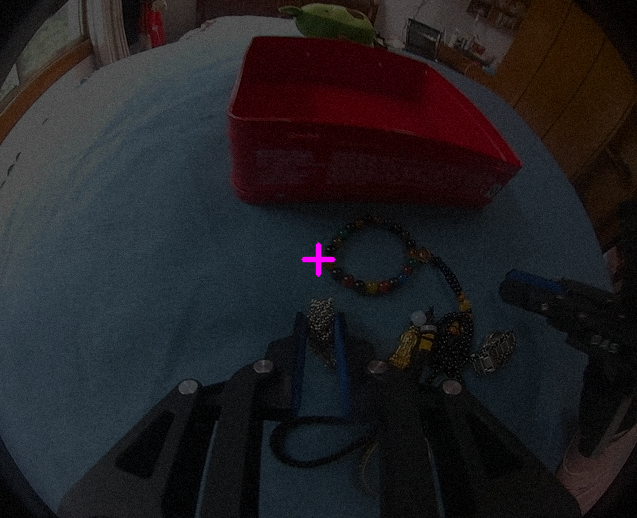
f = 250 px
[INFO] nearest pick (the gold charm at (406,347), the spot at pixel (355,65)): the gold charm at (406,347)
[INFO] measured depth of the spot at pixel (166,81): 7.6 in
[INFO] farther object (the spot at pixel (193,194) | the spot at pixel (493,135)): the spot at pixel (493,135)
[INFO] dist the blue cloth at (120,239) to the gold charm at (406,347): 6.6 in
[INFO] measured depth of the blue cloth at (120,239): 4.2 in
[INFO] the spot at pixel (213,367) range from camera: 3.6 in
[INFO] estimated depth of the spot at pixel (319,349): 4.1 in
